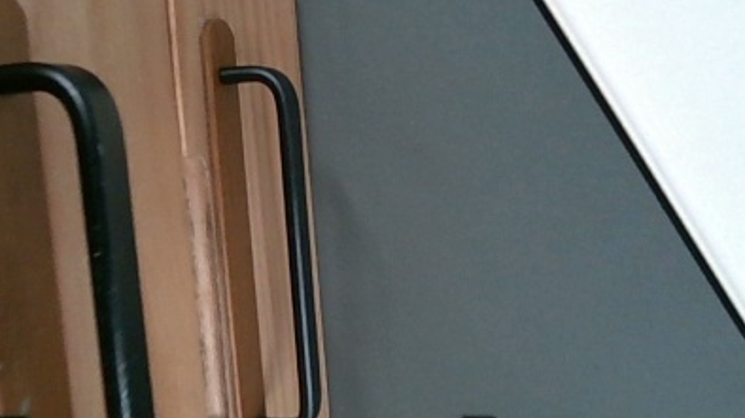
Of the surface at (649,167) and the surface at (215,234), the surface at (215,234) is higher.
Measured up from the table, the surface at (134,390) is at 28 cm.
